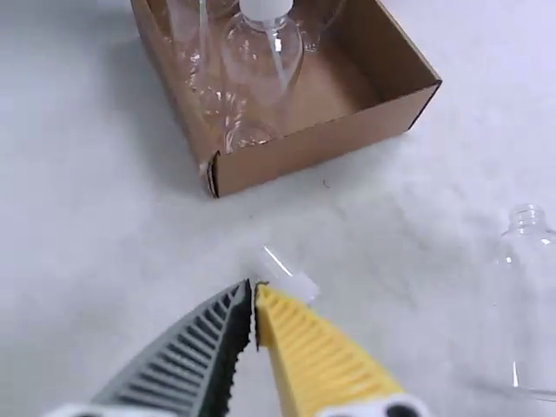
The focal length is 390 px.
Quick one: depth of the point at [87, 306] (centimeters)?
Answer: 21.5
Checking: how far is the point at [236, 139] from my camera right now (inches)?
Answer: 10.6
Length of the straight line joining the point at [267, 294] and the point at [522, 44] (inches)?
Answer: 14.0
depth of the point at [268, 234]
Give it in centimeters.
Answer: 24.5
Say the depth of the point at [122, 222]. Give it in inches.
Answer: 9.3
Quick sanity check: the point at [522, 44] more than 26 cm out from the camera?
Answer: Yes.
